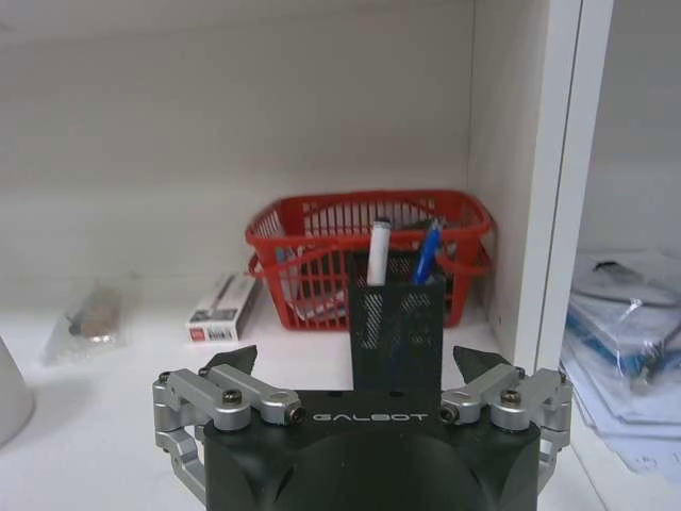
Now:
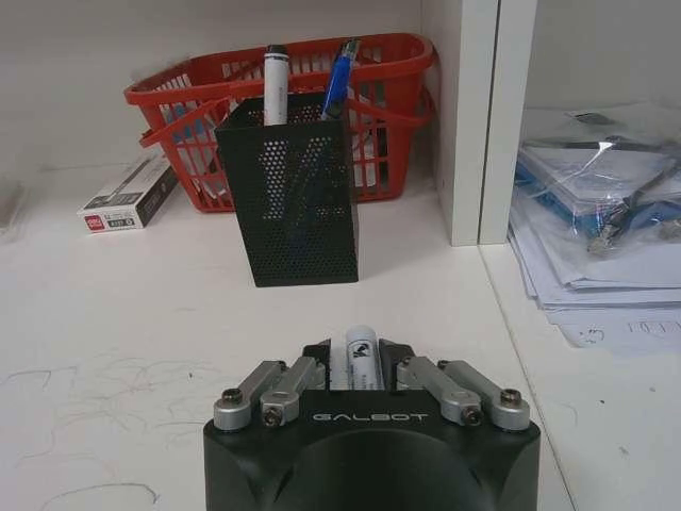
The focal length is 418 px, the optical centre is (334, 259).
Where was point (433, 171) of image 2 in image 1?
[484, 305]
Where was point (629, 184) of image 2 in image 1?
[657, 334]
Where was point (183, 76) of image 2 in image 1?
[274, 213]
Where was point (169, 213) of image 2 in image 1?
[258, 328]
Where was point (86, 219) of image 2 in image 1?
[191, 331]
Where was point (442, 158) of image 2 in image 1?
[498, 299]
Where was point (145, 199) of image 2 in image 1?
[240, 316]
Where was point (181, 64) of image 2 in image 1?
[273, 203]
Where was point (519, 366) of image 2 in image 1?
[591, 487]
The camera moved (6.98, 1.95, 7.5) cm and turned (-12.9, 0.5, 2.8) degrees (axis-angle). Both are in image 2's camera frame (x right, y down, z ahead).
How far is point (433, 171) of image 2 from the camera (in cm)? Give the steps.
Match in image 1: (484, 305)
Lens distortion: small
Without the rotation = (484, 305) rotated by (12.9, -0.5, -2.8) degrees = (480, 203)
Parallax in x = 480 - 433 = 47 px
Pixels from centre = 480 - 334 = 146 px
Depth = (focal length · move right - pixels from centre · move ahead) / parallax = (418 · 6.98 - 146 · 7.5) / 47 = (2917.64 - 1095) / 47 = 1822.64 / 47 = 38.8 cm
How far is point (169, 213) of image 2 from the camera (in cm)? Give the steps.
Match in image 1: (258, 328)
Lens distortion: small
Without the rotation = (258, 328) rotated by (12.9, -0.5, -2.8) degrees = (256, 237)
Parallax in x = 256 - 169 = 87 px
Pixels from centre = 256 - 334 = -78 px
Depth = (focal length · move right - pixels from centre · move ahead) / parallax = (418 · 6.98 - (-78) · 7.5) / 87 = (2917.64 - (-585)) / 87 = 3502.64 / 87 = 40.3 cm
